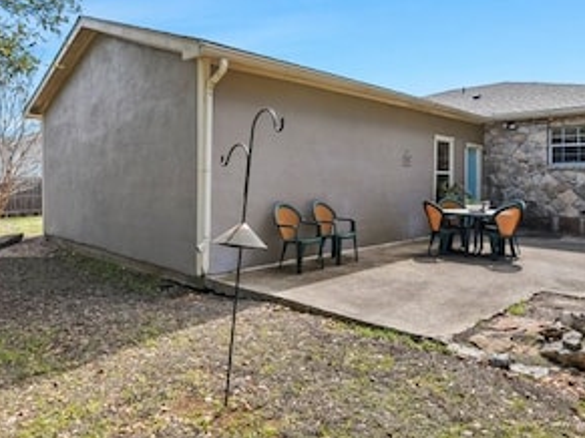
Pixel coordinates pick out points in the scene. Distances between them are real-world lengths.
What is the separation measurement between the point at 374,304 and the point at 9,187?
13797 millimetres

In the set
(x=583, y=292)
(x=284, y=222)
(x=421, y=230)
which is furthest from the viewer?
(x=421, y=230)

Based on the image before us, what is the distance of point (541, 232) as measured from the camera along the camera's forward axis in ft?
36.9

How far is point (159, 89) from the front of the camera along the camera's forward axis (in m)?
6.56

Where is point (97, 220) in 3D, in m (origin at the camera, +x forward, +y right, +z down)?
(8.41, -3.30, -0.03)

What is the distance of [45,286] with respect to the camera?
263 inches

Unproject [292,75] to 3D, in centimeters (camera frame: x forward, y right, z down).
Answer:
(669, -1, -197)

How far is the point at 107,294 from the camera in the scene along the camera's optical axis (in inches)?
243

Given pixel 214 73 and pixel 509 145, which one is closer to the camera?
pixel 214 73

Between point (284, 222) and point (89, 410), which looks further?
point (284, 222)

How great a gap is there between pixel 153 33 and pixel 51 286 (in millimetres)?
3579

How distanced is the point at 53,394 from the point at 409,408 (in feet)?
7.63

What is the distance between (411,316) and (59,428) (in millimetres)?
3134

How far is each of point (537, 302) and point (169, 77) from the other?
16.4ft

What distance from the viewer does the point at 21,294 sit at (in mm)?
6261

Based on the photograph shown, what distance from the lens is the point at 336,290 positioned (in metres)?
5.84

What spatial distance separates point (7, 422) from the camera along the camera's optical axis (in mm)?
3090

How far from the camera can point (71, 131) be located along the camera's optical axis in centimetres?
932

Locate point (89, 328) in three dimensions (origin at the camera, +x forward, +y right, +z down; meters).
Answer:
(4.86, -1.95, 1.01)

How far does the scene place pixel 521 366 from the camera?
394cm

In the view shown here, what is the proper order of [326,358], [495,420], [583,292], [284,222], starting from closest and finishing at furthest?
[495,420] → [326,358] → [583,292] → [284,222]

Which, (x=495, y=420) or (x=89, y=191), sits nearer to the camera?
(x=495, y=420)

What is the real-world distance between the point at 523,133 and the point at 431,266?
18.8 feet
